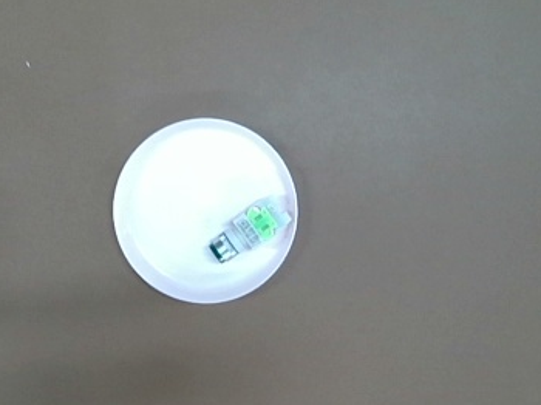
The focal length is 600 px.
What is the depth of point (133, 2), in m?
0.590
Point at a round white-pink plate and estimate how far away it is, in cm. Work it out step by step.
Pixel: (183, 238)
Opposite edges: (113, 211), (297, 211)
Apparent size = 297 - 113 = 184 px
True size ≈ 18.5 cm
Distance from the camera = focal length × true size / apparent size = 600 × 18.5 / 184 = 60.3 cm
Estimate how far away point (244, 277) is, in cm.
61.3
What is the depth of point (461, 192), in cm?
61.0
